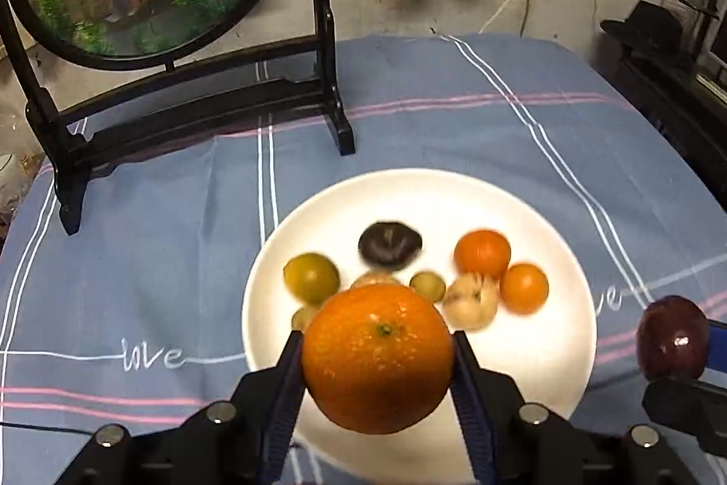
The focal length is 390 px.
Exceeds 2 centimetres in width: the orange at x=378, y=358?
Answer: yes
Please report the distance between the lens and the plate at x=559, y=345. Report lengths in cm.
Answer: roughly 25.7 centimetres
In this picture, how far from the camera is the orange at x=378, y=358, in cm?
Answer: roughly 9.5 centimetres
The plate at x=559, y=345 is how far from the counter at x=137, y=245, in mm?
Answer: roughly 382 millimetres
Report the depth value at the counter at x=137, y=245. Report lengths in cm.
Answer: roughly 32.6 centimetres
